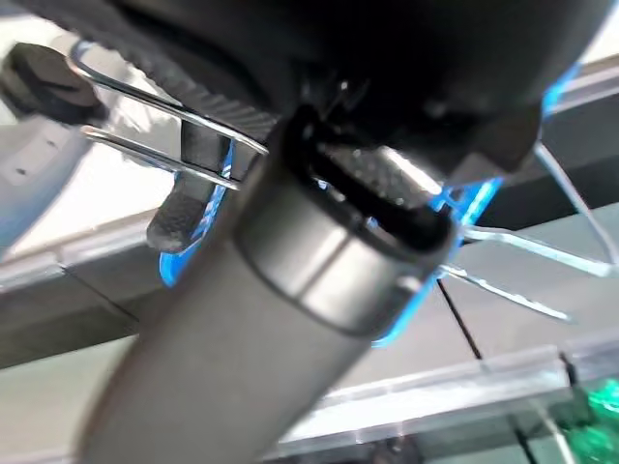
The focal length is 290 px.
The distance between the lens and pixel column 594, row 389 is 29.5 cm.
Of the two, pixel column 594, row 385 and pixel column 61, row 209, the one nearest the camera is pixel column 594, row 385.
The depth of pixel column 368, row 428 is 31.5 cm.
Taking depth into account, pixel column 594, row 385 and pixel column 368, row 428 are 23.4 cm apart.
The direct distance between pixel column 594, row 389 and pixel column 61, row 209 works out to 96.1 cm.
